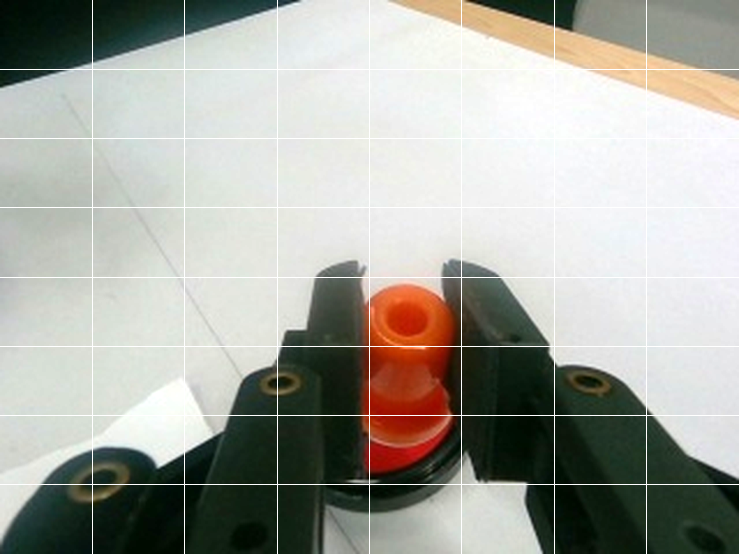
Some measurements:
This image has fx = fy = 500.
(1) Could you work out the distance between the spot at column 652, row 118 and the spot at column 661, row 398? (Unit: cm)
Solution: ~19.4 centimetres
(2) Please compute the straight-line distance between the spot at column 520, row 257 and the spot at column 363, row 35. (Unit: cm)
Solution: ~28.0 centimetres
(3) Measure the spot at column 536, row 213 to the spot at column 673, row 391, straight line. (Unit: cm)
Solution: ~10.0 centimetres
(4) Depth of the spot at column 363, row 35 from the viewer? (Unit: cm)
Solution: ~41.1 centimetres
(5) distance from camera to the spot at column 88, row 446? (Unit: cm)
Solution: ~16.5 centimetres
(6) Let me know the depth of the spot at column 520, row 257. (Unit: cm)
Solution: ~21.7 centimetres
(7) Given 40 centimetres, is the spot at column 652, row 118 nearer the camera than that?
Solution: yes
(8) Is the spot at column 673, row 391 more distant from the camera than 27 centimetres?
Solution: no
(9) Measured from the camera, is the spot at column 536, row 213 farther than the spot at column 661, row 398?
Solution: yes
